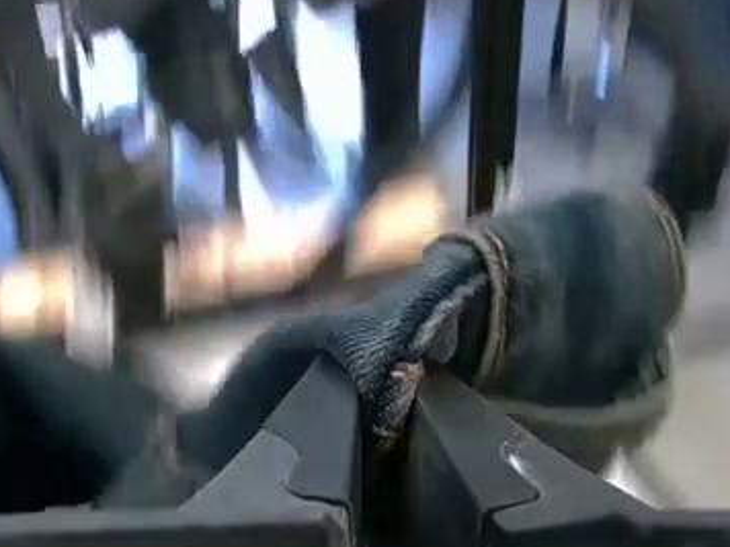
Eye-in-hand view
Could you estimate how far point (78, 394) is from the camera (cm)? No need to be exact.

The camera is 34 cm from point (78, 394).

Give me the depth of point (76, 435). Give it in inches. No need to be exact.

13 in.

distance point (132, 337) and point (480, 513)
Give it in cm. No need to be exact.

~68 cm

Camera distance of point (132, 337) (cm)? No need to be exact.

The depth is 69 cm.

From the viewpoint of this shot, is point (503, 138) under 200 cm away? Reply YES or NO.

YES.

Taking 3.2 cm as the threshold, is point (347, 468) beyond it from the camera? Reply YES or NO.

YES.

